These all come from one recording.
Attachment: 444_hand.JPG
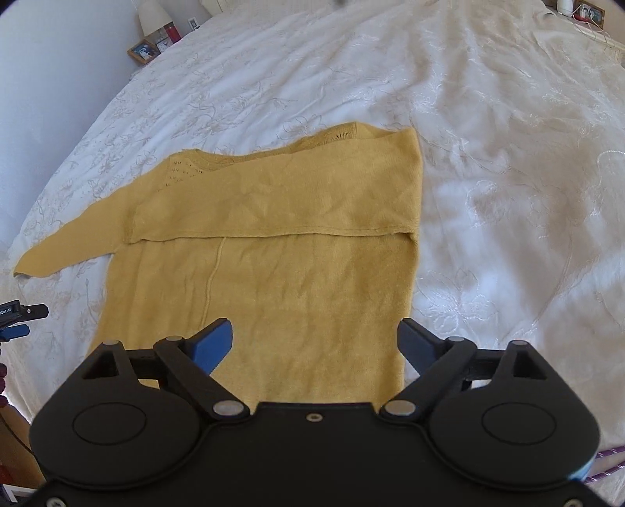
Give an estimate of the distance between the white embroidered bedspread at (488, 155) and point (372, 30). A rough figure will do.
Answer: 0.50m
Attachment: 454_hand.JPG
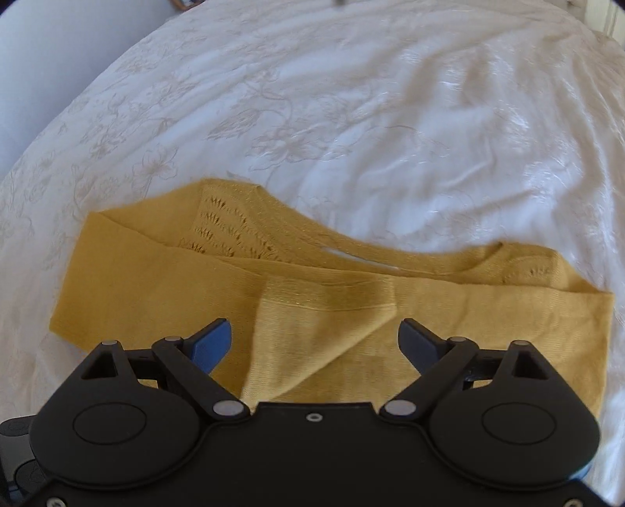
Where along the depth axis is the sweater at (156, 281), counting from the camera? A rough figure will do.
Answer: 0.21m
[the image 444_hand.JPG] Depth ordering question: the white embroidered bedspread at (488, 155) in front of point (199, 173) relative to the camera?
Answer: yep
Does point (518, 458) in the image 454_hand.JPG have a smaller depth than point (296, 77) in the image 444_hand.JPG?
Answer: yep
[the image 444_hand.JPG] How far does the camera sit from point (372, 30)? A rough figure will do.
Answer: 0.53m
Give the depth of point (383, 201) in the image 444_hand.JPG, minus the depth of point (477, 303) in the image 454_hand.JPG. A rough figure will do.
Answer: 0.11m
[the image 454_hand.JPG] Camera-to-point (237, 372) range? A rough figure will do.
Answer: 0.17m
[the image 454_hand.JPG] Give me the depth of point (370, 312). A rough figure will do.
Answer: 0.17m
